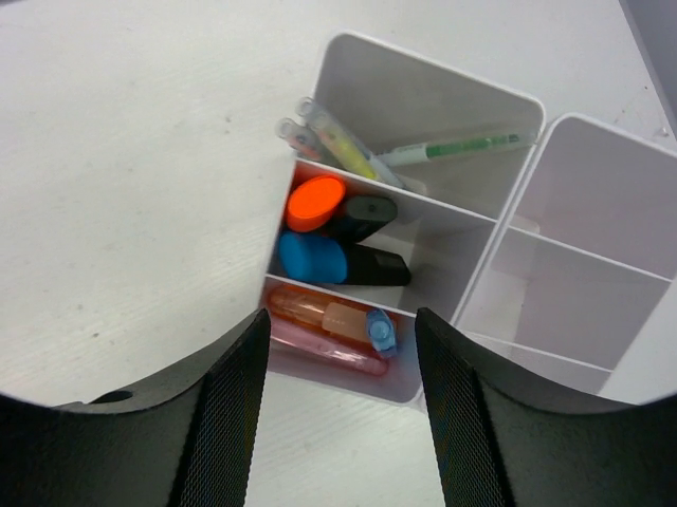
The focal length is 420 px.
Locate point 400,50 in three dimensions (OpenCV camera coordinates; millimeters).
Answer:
(21, -81, 159)

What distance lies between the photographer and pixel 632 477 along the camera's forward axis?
4.2 cm

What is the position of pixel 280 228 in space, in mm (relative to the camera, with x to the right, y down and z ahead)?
(-31, -15, 197)

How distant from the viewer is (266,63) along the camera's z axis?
0.286 m

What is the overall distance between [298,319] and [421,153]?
126mm

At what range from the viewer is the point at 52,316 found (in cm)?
25.5

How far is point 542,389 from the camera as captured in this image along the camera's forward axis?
0.078 meters

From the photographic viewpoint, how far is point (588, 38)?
332mm

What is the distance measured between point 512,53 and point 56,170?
1.094 ft

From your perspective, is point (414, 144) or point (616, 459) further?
point (414, 144)

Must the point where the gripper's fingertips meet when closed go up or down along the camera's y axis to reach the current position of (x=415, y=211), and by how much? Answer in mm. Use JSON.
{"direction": "up", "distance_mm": 41}

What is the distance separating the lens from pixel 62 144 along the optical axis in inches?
10.30

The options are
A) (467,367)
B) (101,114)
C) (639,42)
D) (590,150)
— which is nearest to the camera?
(467,367)

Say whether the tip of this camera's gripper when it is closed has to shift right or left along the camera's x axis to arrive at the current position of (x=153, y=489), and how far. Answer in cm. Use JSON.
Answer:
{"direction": "left", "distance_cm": 2.8}

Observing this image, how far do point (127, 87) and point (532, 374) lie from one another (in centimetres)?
29.3

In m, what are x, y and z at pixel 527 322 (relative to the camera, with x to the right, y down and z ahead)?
(0.128, 0.044, 0.293)

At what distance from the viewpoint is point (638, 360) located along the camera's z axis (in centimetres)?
32.4

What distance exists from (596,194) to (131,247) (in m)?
0.280

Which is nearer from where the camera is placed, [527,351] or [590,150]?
[590,150]

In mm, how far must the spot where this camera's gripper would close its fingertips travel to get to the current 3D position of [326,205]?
51

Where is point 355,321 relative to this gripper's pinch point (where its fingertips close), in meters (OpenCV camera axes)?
(0.007, 0.021, 0.112)

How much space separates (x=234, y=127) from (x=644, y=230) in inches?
9.98

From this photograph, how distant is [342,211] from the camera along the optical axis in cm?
18.5

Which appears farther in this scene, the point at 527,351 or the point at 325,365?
the point at 325,365

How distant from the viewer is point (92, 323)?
0.850ft

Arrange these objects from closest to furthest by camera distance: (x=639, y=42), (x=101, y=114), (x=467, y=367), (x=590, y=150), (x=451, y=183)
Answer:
1. (x=467, y=367)
2. (x=590, y=150)
3. (x=451, y=183)
4. (x=101, y=114)
5. (x=639, y=42)

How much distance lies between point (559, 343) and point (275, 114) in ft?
0.781
